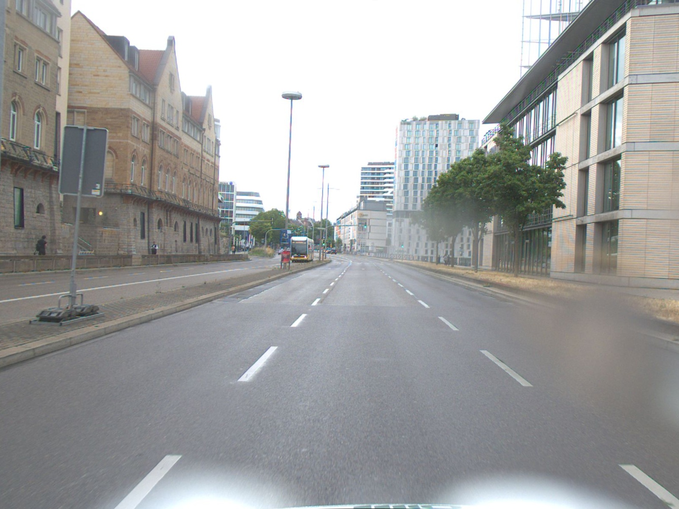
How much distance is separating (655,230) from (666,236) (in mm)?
604

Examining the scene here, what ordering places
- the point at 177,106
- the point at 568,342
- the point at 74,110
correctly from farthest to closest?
the point at 177,106 > the point at 74,110 > the point at 568,342

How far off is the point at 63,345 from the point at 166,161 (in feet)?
204

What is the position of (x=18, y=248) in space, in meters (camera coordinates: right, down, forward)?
(-19.08, -0.35, 41.67)

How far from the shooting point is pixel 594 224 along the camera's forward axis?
43243 millimetres

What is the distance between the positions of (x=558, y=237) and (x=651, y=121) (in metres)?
14.5

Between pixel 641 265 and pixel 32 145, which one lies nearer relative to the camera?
pixel 641 265

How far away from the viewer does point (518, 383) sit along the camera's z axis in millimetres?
8140

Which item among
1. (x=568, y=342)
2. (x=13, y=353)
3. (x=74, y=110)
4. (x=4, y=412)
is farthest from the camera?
(x=74, y=110)

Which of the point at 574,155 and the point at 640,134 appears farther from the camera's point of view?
the point at 574,155

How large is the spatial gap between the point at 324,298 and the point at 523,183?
22.4m

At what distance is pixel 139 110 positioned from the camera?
208ft

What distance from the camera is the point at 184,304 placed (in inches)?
705

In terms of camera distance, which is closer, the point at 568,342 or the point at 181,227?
the point at 568,342

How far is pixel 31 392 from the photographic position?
7.38 meters

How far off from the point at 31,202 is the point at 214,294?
86.5 feet

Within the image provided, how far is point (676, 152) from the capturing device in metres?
37.4

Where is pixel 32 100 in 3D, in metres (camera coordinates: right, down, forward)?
(-18.98, -9.08, 43.28)

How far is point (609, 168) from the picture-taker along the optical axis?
42.6 meters

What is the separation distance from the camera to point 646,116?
1496 inches

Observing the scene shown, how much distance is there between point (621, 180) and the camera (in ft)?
128

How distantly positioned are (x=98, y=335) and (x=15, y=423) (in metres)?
6.18

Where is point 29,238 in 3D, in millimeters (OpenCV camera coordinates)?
(-19036, -937, 43112)
